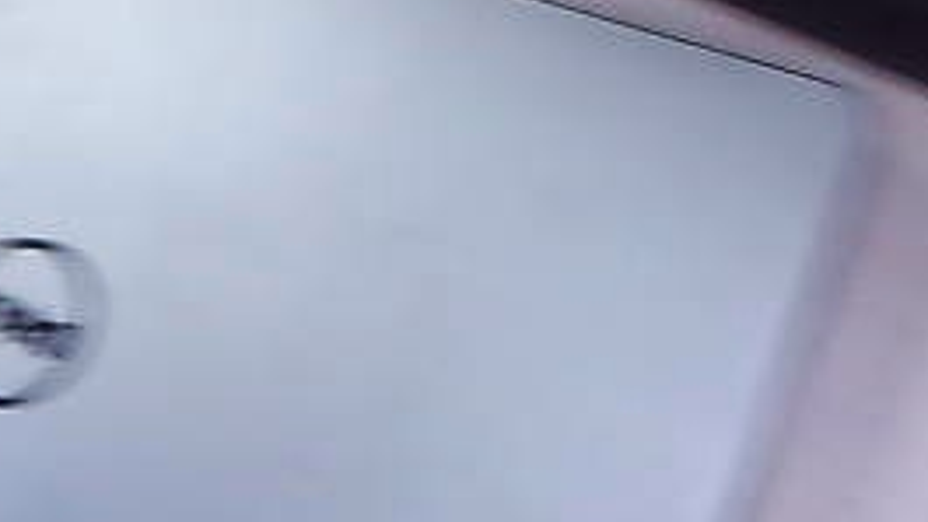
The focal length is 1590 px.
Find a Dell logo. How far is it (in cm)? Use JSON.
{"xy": [12, 324], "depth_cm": 36.8}
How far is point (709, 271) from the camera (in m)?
0.322
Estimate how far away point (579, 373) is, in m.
0.321
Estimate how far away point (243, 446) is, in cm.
33.8
